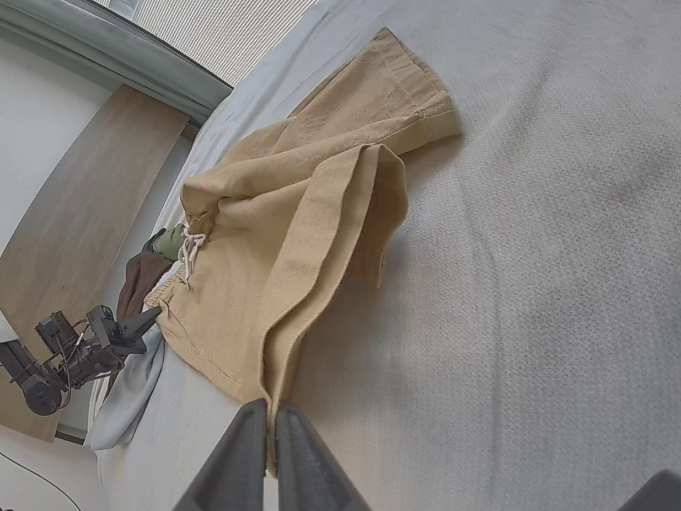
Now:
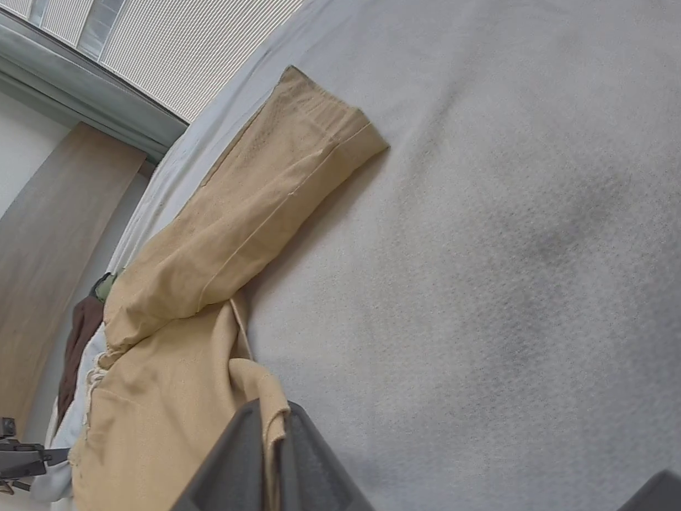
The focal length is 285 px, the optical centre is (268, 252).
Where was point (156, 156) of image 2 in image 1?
[199, 119]
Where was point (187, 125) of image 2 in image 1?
[232, 88]
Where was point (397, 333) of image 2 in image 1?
[513, 255]
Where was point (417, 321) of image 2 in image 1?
[529, 246]
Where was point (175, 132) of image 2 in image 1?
[219, 95]
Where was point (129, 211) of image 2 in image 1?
[173, 172]
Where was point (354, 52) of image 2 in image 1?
[436, 22]
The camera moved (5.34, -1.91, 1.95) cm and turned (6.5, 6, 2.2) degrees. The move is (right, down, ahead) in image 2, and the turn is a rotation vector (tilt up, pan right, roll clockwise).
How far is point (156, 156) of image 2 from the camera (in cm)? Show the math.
Same point in image 1: (199, 119)
Lens distortion: too large to triangulate
Depth by eye ≈ 134.5 cm
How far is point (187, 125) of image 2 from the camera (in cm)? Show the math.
Same point in image 1: (232, 88)
Lens distortion: too large to triangulate
Depth by eye ≈ 126.0 cm
